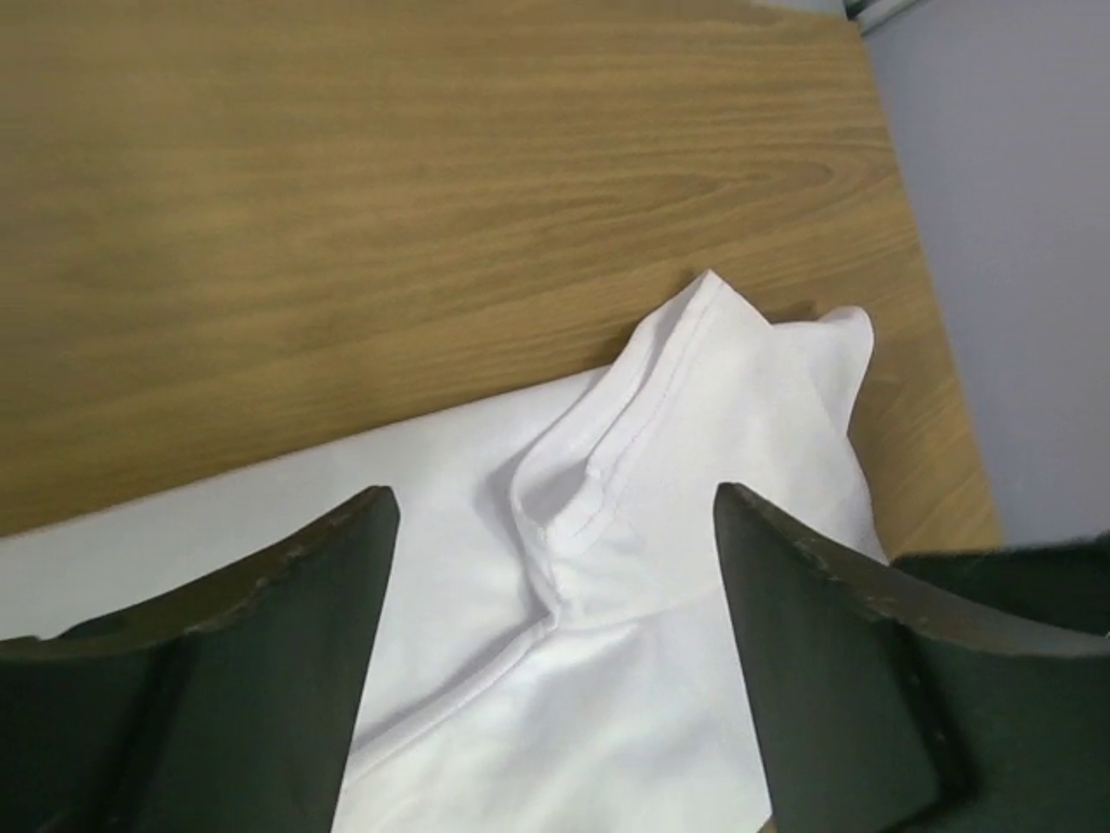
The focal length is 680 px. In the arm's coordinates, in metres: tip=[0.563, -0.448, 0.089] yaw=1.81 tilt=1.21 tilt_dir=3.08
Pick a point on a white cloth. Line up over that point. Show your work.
White cloth: pixel (557, 684)
Spot straight below the gripper: (408, 510)
Offset right in the image: about 0.055 m
Offset up in the image: about -0.054 m
Image right, in the arm's axes = (cos(yaw), sin(yaw)) = (cos(1.81), sin(1.81)) = (-0.237, 0.972)
Image up, in the arm's axes = (-sin(yaw), cos(yaw)) = (-0.972, -0.237)
Move = offset right * image right + offset up * image up = 0.055 * (-0.237, 0.972) + (-0.054) * (-0.972, -0.237) = (0.039, 0.066) m
Target = tip + move = (0.563, -0.448) + (0.039, 0.066) = (0.602, -0.382) m
Distance to move = sqrt(0.039^2 + 0.066^2) = 0.077 m
Lined up before moving (within 0.02 m)? 0.077 >= 0.02, so no
